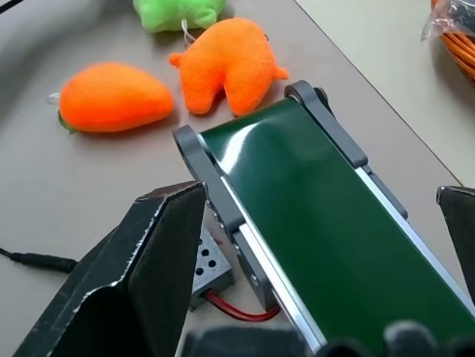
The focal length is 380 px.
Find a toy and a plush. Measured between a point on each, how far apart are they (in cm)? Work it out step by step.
Toy: at (231, 56), depth ~ 35.3 cm
Plush: at (111, 97), depth ~ 32.1 cm
Gap in the image plane ~ 10.5 cm
Depth gap = 35.3 - 32.1 = 3.2 cm
Distance = sqrt(gap in the image plane**2 + depth gap**2) = sqrt(10.5**2 + 3.2**2) = 11.0 cm
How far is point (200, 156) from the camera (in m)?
0.265
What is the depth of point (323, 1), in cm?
48.1
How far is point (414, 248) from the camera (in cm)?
24.1
